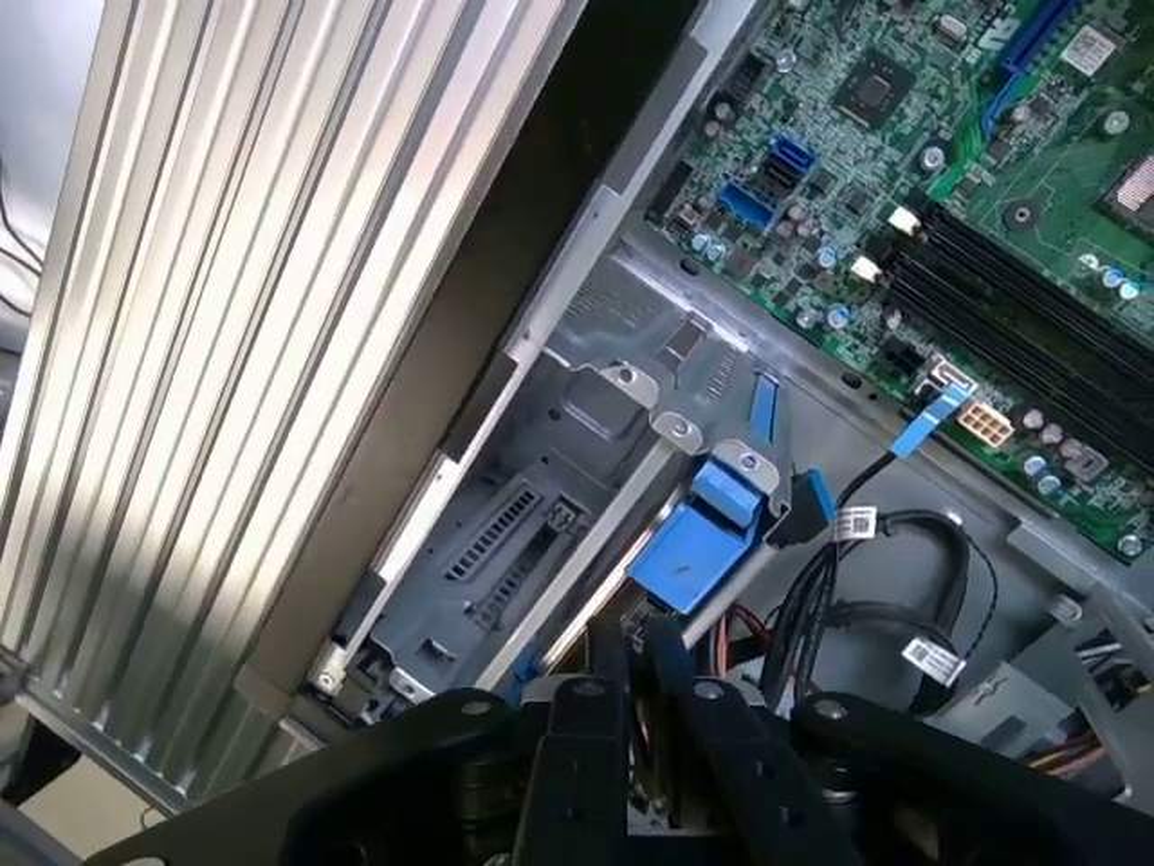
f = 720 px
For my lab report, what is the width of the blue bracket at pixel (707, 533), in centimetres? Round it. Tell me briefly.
Close to 2 cm.
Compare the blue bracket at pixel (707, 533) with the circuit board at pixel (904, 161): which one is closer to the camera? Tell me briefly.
That would be the blue bracket.
